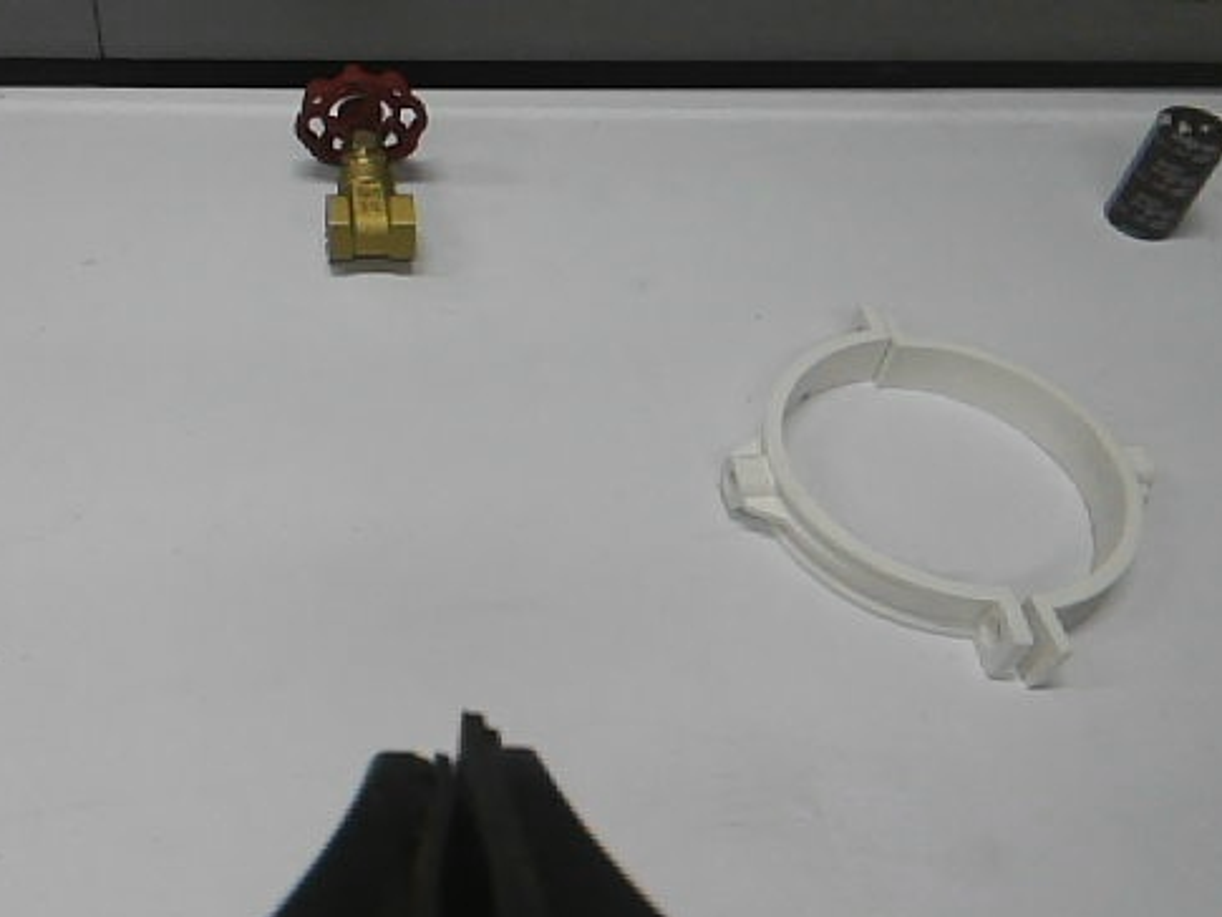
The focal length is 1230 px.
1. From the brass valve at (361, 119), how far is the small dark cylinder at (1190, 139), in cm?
My estimate is 32.4 centimetres.
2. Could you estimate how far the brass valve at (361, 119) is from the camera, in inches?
The camera is 19.4 inches from the brass valve at (361, 119).
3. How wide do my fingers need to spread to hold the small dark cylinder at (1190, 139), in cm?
Probably around 2.9 centimetres.
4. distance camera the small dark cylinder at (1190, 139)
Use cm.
Looks like 48.6 centimetres.
